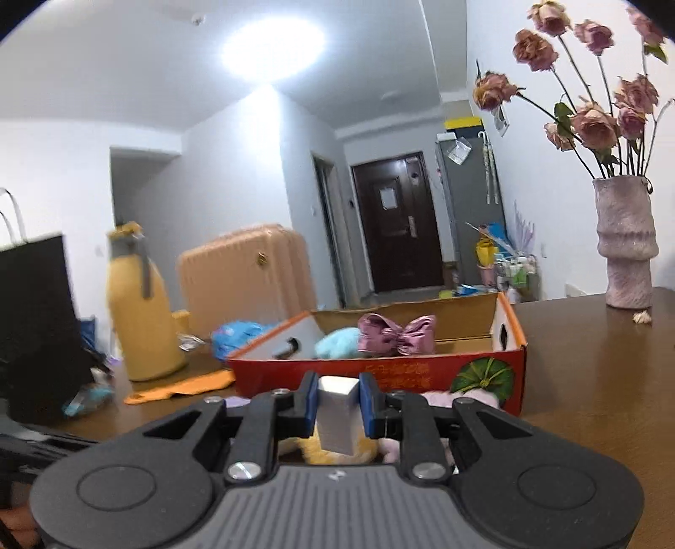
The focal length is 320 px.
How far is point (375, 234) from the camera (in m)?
4.71
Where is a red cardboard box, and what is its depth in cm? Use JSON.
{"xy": [481, 327], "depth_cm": 43.6}
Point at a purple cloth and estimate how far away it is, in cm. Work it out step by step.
Pixel: (383, 336)
Edge pixels: (360, 333), (433, 336)
Size in pixels = sqrt((433 - 360)**2 + (336 - 333)**2) = 73 px
Actual size ~ 9.8 cm
Distance from the camera = focal length * actual size / size in pixels = 320 * 9.8 / 73 = 43.0 cm
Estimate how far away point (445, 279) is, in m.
4.48
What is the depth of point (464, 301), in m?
0.44
